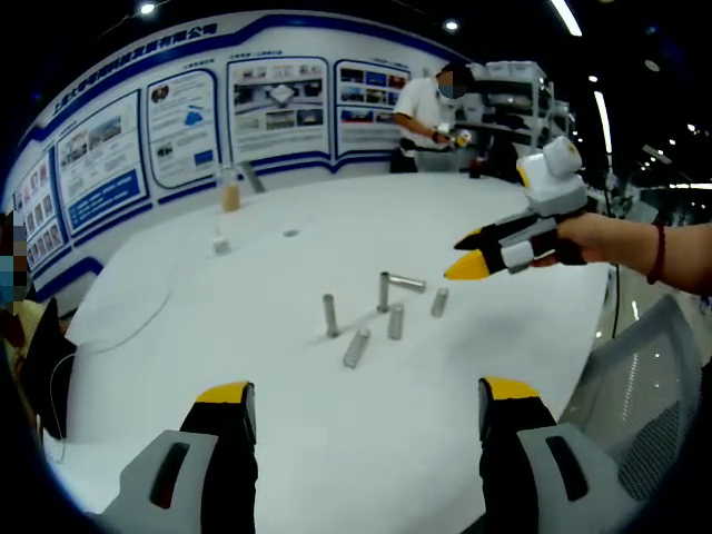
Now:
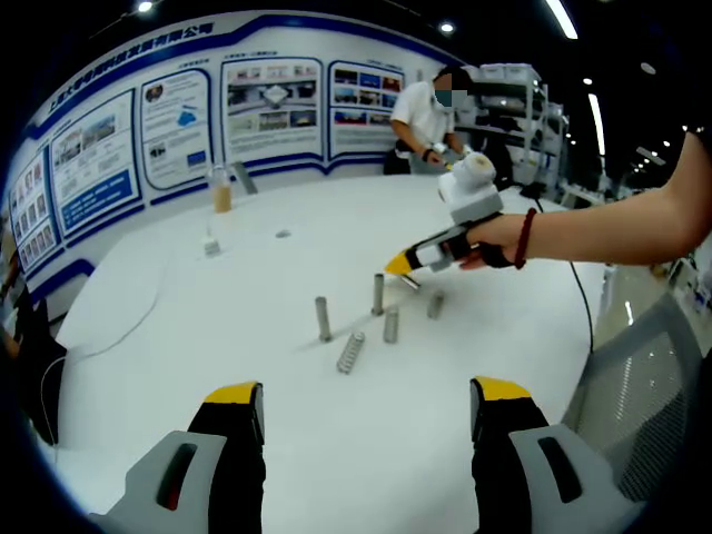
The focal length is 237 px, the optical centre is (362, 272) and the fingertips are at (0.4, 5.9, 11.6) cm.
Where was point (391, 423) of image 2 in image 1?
[395, 417]
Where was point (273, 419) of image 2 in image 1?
[268, 416]
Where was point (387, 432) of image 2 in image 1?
[392, 425]
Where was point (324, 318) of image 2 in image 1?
[331, 315]
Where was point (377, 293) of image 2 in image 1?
[383, 290]
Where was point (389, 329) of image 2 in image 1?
[394, 326]
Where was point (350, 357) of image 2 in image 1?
[356, 353]
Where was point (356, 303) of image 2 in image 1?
[362, 300]
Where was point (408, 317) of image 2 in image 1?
[413, 314]
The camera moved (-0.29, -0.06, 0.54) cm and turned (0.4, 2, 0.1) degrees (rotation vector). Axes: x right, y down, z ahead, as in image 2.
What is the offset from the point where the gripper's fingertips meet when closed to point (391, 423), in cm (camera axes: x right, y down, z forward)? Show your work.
Match in image 1: (395, 417)
Lens distortion: too large to triangulate
Estimated depth ~ 17.9 cm
Right of the camera ~ 2.6 cm
Down from the camera ~ 13.4 cm
From the fingertips = (right, down, depth) - fingertips = (2.6, 13.4, 17.9) - (0.4, 5.9, 11.6) = (2.2, 7.5, 6.3) cm
Between the fingers? no
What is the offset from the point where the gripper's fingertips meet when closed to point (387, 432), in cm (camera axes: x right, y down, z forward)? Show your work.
Match in image 1: (392, 425)
Lens distortion: too large to triangulate
Estimated depth ~ 17.1 cm
Right of the camera ~ 2.2 cm
Down from the camera ~ 13.9 cm
From the fingertips = (right, down, depth) - fingertips = (2.2, 13.9, 17.1) - (0.4, 5.9, 11.6) = (1.8, 8.0, 5.5) cm
Between the fingers? no
